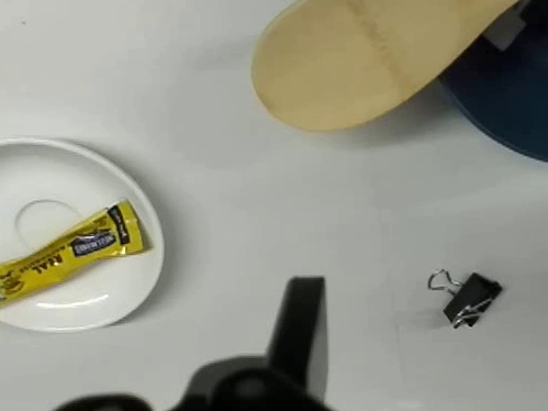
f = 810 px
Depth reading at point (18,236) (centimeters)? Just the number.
46.2
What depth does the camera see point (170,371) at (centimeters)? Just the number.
51.7
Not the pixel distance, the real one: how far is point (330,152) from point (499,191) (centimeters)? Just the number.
9.9
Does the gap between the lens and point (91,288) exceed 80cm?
No.
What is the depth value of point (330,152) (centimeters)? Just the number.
43.5
